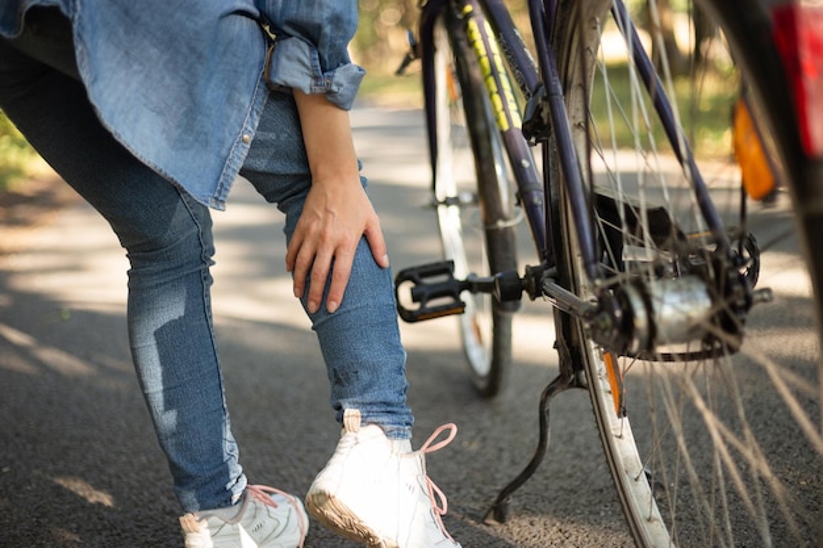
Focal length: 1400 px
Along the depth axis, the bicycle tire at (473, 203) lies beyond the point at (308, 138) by 73cm.
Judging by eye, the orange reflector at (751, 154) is 122cm from the camera.
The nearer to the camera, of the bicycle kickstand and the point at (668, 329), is the point at (668, 329).
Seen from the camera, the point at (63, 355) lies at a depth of 252cm.
